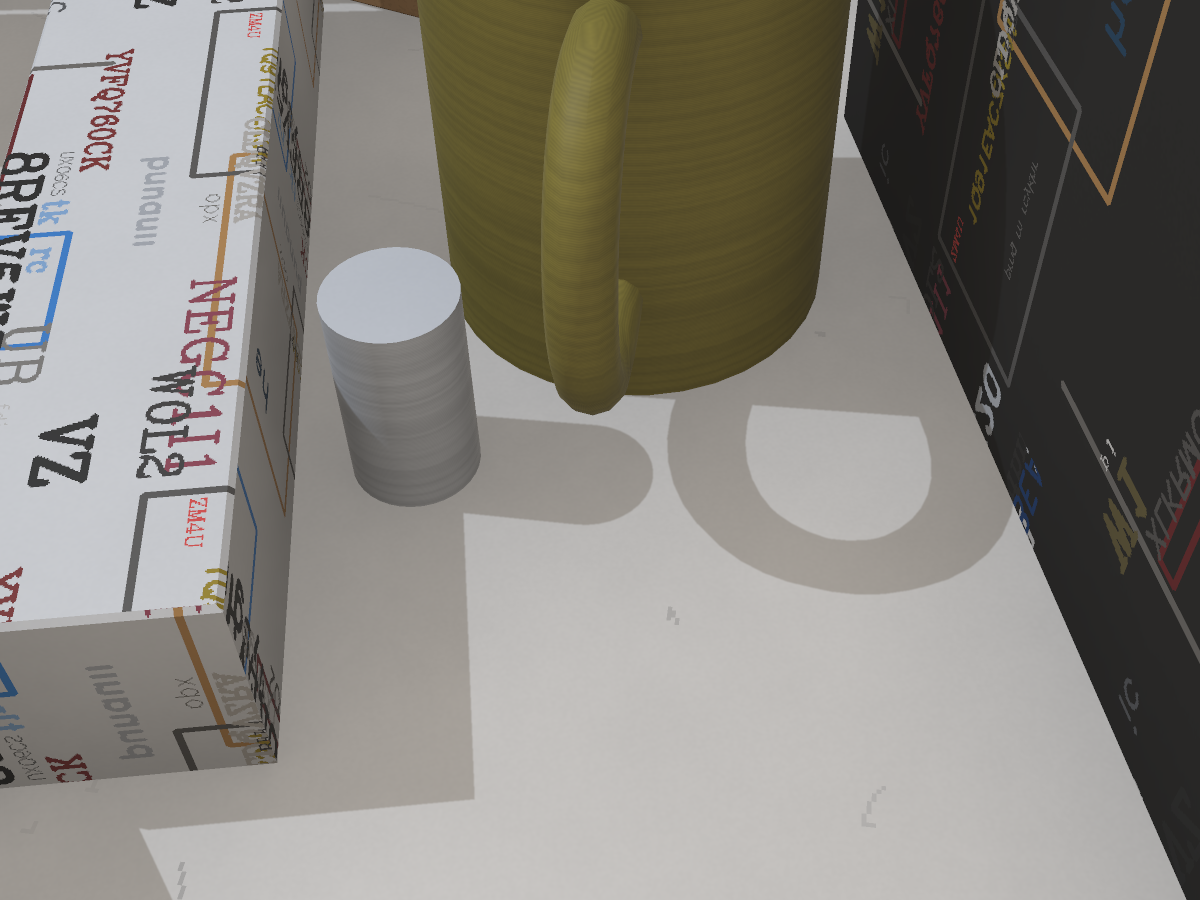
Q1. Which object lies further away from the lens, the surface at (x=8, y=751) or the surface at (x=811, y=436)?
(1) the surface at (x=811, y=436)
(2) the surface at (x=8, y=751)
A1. (1)

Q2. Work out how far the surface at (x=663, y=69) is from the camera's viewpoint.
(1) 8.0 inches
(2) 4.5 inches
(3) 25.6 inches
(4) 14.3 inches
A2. (1)

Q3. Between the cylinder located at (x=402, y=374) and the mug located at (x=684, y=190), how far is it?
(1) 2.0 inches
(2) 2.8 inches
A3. (1)

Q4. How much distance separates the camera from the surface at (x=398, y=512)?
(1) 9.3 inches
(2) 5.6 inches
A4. (1)

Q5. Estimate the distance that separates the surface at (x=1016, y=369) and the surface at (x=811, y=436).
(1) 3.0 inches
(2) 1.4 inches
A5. (2)

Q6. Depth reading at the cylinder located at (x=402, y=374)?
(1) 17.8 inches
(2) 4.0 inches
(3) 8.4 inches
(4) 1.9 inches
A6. (3)

